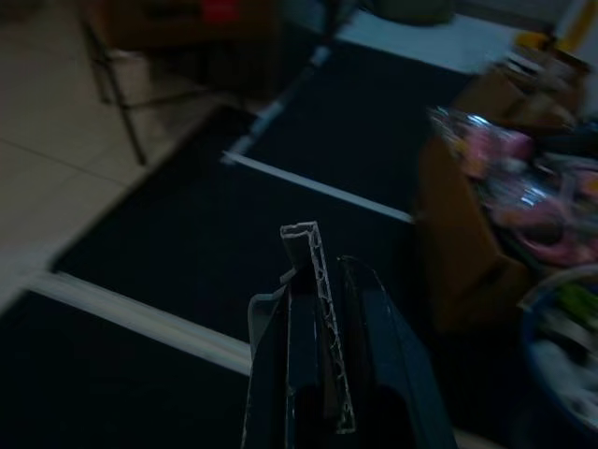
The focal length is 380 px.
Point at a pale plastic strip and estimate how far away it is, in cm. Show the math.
Position in the image: (161, 326)
Edges: (138, 332), (148, 306)
Size in pixels = sqrt((148 - 138)^2 + (332 - 306)^2) = 28 px
Real size: about 6.1 cm
Distance = focal length * real size / size in pixels = 380 * 6.1 / 28 = 82.8 cm
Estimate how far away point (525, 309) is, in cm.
68.5
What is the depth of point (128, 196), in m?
1.125
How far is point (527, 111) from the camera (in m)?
1.195
